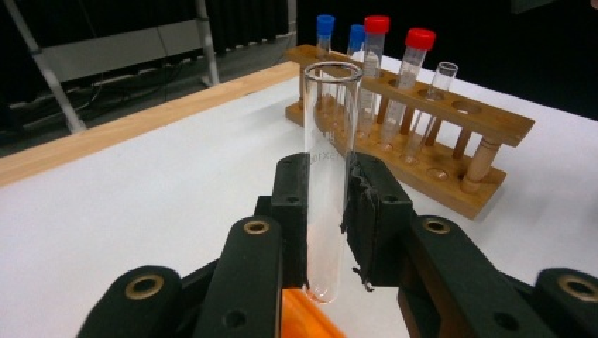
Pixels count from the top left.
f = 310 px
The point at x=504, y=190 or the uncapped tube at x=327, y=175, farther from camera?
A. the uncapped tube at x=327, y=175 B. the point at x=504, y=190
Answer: B. the point at x=504, y=190
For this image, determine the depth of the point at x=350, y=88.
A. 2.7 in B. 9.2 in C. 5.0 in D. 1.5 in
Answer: A. 2.7 in
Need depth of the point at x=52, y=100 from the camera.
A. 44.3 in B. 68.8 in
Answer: B. 68.8 in
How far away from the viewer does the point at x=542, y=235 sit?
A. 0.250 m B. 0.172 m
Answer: A. 0.250 m
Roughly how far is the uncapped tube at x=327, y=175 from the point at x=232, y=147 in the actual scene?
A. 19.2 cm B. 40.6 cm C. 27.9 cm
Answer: C. 27.9 cm
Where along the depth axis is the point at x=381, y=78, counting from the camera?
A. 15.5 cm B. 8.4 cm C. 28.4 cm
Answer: C. 28.4 cm
